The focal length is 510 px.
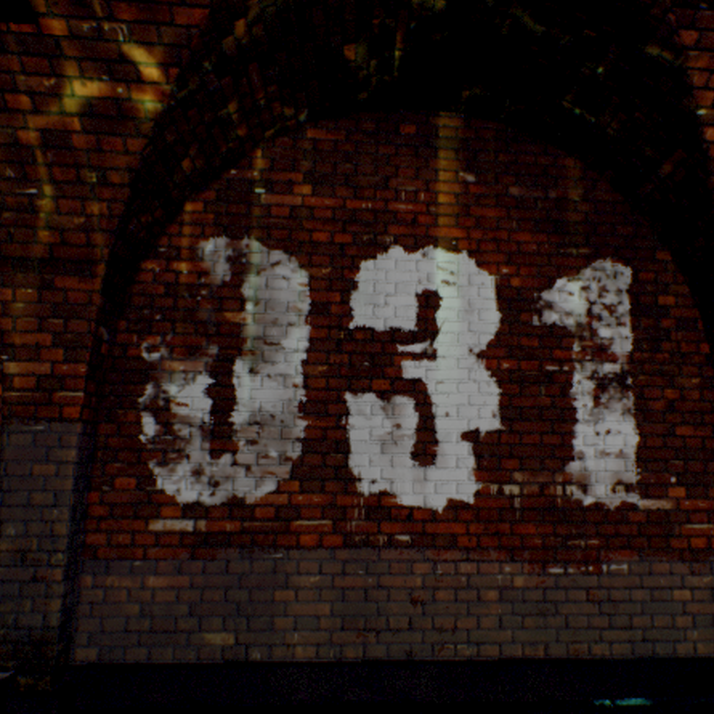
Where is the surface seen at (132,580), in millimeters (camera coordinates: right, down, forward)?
(-1489, 1492, 3446)

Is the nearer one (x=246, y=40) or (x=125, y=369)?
(x=246, y=40)

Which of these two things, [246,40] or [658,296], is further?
[658,296]

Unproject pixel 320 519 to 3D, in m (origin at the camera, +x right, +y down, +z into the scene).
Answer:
(-0.25, 1.13, 3.52)

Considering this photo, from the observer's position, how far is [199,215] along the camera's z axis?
4.02 m

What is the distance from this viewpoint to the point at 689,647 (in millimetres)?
3276

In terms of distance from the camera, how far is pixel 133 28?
307cm

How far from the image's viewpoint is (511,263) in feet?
12.9

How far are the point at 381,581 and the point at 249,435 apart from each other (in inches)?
53.9

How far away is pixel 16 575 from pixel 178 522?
96cm

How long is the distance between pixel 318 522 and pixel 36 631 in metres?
1.82

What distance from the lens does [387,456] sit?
361 centimetres

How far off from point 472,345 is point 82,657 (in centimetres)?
337

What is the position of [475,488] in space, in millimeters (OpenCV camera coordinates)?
(854, 944, 3549)

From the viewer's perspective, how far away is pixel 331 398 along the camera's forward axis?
12.2 feet

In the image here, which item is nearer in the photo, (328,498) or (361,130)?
(328,498)

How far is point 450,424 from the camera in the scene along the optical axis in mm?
3654

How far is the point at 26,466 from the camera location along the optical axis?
135 inches

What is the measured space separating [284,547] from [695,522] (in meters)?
2.99

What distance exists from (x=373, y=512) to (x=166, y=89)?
2.89 m

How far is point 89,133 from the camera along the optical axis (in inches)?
132
